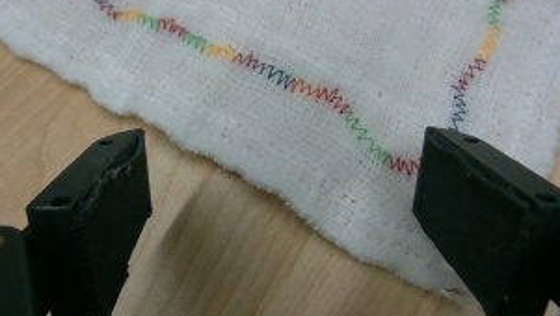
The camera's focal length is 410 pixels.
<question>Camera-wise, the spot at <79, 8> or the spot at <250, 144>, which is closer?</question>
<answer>spot at <250, 144></answer>
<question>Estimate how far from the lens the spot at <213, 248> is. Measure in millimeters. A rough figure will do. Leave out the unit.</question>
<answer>107</answer>
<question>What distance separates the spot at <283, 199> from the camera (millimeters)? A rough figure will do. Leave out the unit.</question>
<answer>112</answer>
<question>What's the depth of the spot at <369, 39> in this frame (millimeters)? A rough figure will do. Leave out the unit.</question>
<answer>131</answer>
